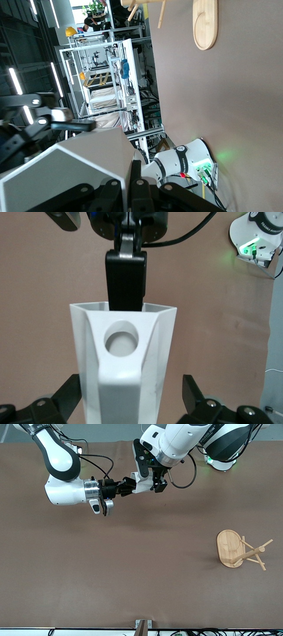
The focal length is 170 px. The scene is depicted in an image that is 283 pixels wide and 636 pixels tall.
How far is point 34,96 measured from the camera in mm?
216

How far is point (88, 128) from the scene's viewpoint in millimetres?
201

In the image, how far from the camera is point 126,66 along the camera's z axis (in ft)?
9.256

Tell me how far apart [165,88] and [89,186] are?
1.124 metres

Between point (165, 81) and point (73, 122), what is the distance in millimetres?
1001

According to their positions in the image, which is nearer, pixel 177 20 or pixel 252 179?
pixel 252 179

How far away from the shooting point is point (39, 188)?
13.6 centimetres

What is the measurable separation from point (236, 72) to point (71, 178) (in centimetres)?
53.5

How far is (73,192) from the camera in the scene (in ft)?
0.347

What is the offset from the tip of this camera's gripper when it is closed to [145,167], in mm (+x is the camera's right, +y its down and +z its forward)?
(20, 209, 583)

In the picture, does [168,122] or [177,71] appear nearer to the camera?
[177,71]

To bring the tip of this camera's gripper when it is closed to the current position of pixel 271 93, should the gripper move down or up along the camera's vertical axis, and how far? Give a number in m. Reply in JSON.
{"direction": "up", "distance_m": 0.092}

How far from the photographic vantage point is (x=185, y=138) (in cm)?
102.1

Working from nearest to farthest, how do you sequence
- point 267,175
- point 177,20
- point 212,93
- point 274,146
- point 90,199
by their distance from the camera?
point 90,199 < point 274,146 < point 267,175 < point 212,93 < point 177,20

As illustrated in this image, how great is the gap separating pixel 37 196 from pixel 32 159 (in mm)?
30

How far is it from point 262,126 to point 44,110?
1.714 feet

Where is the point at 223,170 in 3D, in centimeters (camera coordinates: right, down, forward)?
(33.3, 26.6, 70.3)

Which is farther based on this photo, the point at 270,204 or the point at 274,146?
the point at 270,204

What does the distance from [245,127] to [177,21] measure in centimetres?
58.1

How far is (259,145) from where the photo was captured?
1.609ft

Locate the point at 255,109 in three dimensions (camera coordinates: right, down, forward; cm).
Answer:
(31.8, 0.6, 47.8)

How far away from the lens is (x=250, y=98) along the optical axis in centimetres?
48.7

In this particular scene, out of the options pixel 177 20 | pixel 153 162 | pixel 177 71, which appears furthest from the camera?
pixel 177 71

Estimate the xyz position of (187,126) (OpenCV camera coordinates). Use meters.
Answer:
(0.254, 0.112, 0.963)

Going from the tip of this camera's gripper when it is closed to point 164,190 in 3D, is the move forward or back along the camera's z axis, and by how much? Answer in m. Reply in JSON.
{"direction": "back", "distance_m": 0.058}

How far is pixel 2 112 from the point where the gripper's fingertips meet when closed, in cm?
18.7

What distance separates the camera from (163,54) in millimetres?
1092
